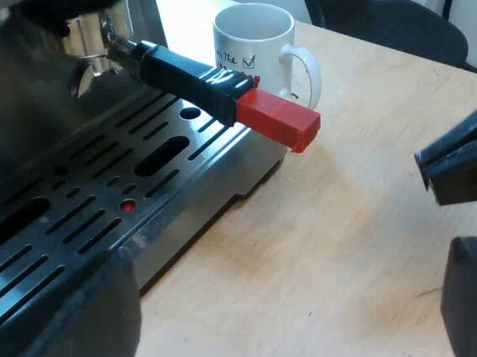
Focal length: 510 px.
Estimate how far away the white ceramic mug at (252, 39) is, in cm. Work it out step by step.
Real span ≈ 11.9 cm
Edges: (214, 20), (319, 72)
Apparent span = √((319 − 214)² + (72 − 20)²) = 117 px
Depth = focal length × real span / apparent span = 510 × 11.9 / 117 = 51.9 cm
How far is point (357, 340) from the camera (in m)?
0.355
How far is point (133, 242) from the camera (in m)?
0.346
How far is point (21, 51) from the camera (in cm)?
36.1
